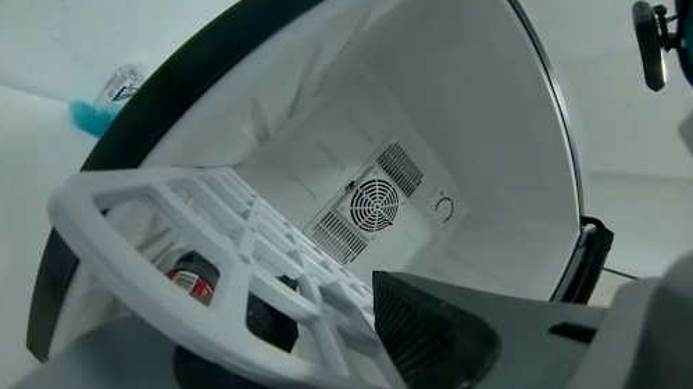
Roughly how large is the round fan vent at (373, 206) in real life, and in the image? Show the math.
True size ≈ 8.2 cm
Edge pixels: (373, 178), (373, 231)
Apparent size = 231 - 178 = 53 px
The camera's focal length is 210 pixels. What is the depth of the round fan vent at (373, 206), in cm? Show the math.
Depth = focal length × true size / apparent size = 210 × 8.2 / 53 = 32.5 cm
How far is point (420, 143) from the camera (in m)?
0.31
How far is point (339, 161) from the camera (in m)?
0.28
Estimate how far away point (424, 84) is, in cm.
22.9
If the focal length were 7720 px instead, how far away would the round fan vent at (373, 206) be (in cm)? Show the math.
Depth = focal length × true size / apparent size = 7720 × 8.2 / 53 = 1194.4 cm
